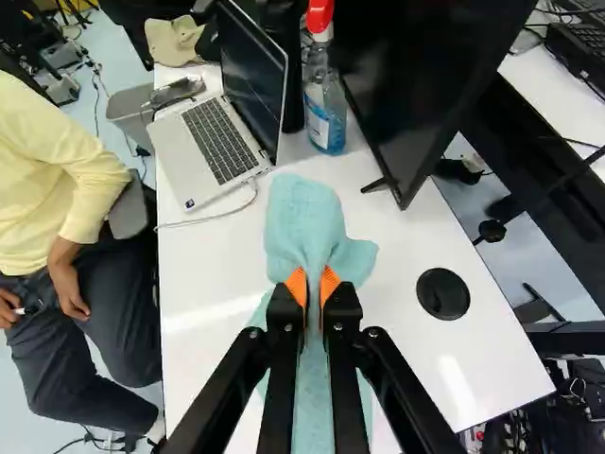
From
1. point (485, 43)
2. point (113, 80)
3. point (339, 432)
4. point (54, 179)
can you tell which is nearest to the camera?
point (339, 432)

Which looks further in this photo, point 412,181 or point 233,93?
point 233,93

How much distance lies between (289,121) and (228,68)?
205mm

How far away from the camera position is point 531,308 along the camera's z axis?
1043mm

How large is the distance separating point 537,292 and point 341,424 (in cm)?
148.8

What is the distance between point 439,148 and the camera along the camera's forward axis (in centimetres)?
27.8

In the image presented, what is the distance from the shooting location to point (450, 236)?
0.435m

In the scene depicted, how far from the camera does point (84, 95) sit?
6.354 ft

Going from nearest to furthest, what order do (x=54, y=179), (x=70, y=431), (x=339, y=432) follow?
(x=339, y=432) < (x=54, y=179) < (x=70, y=431)

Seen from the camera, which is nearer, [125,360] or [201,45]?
[125,360]

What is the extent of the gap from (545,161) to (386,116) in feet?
0.908

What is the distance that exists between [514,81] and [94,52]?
138.72 inches

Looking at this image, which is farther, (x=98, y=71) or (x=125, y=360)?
(x=98, y=71)

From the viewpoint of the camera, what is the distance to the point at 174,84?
0.644 metres

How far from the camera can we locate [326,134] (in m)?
0.473

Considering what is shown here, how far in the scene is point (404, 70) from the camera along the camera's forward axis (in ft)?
0.970

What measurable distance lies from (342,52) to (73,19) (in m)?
4.314

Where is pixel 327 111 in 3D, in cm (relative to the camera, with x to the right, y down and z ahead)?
(3.1, -23.7, 43.1)

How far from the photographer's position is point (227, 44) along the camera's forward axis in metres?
0.502

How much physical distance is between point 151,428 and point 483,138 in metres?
1.472

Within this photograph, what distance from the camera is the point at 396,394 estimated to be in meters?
0.096

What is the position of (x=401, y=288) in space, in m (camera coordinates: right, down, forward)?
(0.161, 0.094, 0.405)

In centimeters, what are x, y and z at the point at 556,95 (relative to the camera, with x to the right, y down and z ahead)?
(38.1, -21.8, 33.7)
